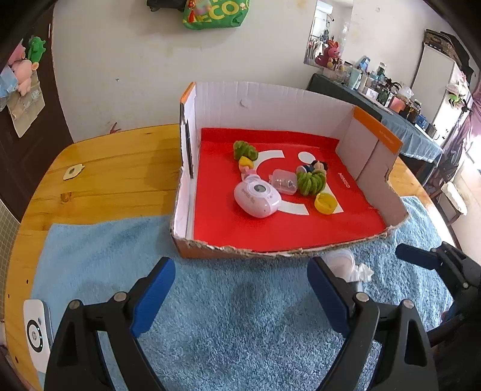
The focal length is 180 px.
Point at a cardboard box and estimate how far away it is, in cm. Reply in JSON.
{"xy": [368, 149], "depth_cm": 23.6}
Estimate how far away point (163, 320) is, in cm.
13.0
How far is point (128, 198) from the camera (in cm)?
21.3
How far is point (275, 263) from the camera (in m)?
0.175
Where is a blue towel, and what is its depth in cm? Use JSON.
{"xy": [234, 323], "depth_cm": 13.7}
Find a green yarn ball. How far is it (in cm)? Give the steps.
Position in the image: (243, 148)
Opposite edges: (233, 150), (257, 151)
Size in the image = √((257 − 233)² + (151 − 150)²) = 24 px
Real size ≈ 3.3 cm
Distance from the camera = focal length × real size / size in the image = 180 × 3.3 / 24 = 24.8 cm
